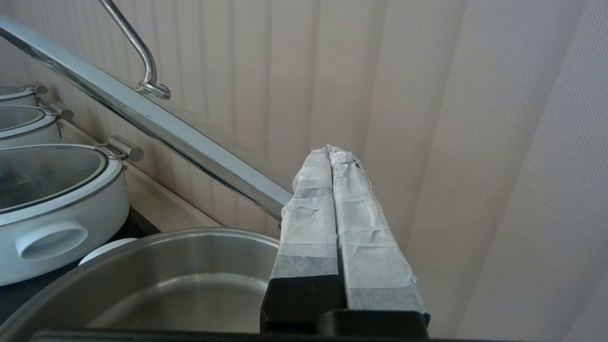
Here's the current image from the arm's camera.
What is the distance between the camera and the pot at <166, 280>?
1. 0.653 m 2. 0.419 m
2
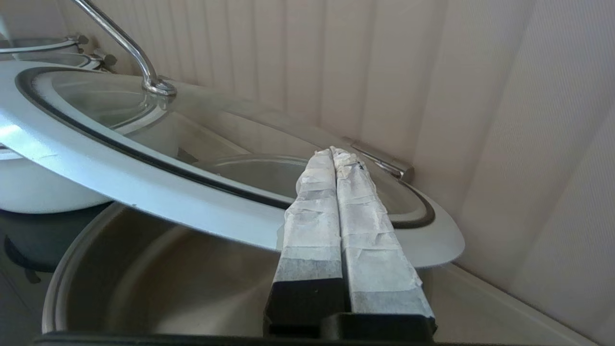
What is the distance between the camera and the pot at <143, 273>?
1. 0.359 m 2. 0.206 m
1
